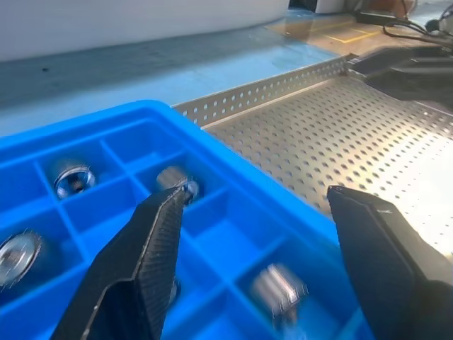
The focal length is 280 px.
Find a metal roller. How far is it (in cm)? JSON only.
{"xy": [277, 288], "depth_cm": 15.1}
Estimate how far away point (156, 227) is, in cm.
7.6
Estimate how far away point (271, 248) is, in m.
0.170
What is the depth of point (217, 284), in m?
0.159
